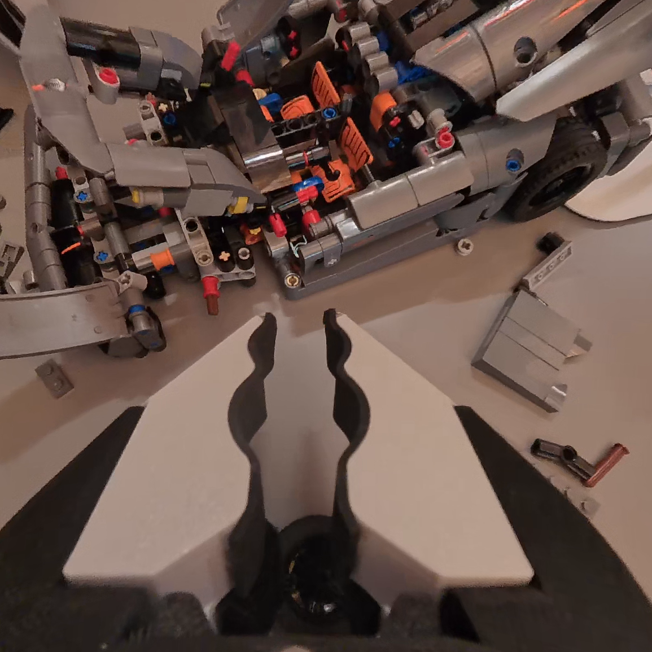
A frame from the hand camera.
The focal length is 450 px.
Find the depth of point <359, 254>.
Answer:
It's roughly 0.21 meters from the lens.
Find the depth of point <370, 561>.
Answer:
It's roughly 0.07 meters from the lens.
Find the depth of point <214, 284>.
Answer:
It's roughly 0.19 meters from the lens.
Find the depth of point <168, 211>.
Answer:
It's roughly 0.21 meters from the lens.
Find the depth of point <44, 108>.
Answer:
It's roughly 0.14 meters from the lens.
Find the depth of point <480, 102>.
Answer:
It's roughly 0.19 meters from the lens.
